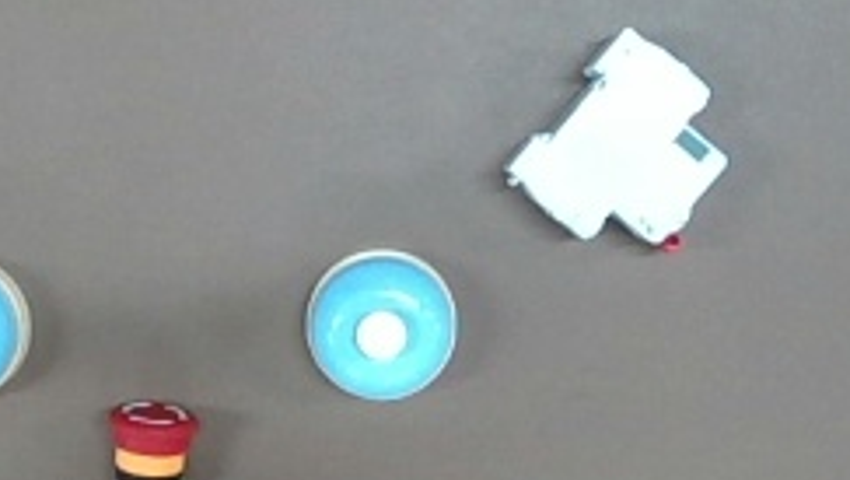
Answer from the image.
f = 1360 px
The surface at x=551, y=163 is 3 cm above the table.
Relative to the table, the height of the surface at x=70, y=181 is 0 cm.
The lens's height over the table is 58 cm.
